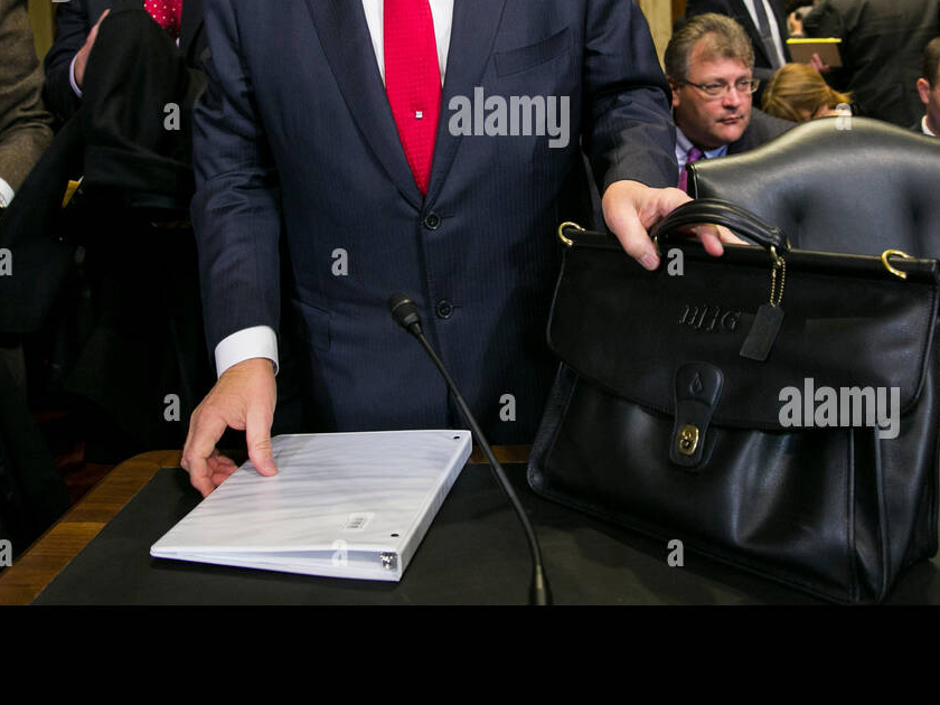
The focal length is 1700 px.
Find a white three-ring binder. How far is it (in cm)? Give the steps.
Location: (328, 506)
Edges: (150, 553), (461, 468)
Apparent span = sqrt((461 - 150)^2 + (553 - 468)^2) = 322 px
True span: about 26.7 cm
Distance = focal length * true span / apparent span = 1700 * 26.7 / 322 = 141.0 cm
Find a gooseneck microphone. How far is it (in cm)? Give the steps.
Location: (415, 328)
Edges: (401, 293), (548, 602)
Apparent span = sqrt((548 - 401)^2 + (602 - 293)^2) = 342 px
True span: about 29.3 cm
Distance = focal length * true span / apparent span = 1700 * 29.3 / 342 = 145.6 cm
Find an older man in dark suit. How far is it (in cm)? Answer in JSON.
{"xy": [409, 99], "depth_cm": 173.6}
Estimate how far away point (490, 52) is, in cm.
172.3
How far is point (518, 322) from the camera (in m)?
1.745
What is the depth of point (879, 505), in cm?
127.9
